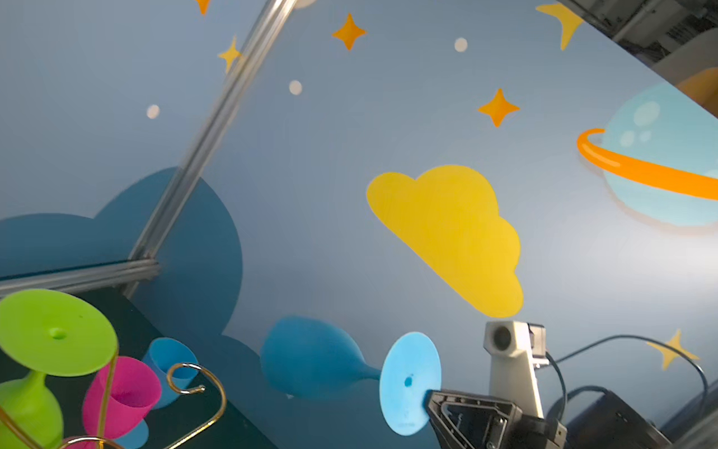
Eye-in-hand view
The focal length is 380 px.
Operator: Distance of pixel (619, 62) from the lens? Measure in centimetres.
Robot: about 71.5 cm
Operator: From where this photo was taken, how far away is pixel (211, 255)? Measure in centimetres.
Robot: about 82.0 cm
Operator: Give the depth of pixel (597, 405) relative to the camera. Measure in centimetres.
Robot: about 39.3 cm
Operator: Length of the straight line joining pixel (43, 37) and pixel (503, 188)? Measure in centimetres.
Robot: about 70.6 cm
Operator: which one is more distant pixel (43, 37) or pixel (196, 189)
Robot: pixel (196, 189)
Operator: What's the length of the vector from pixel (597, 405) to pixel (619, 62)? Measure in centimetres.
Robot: about 53.7 cm
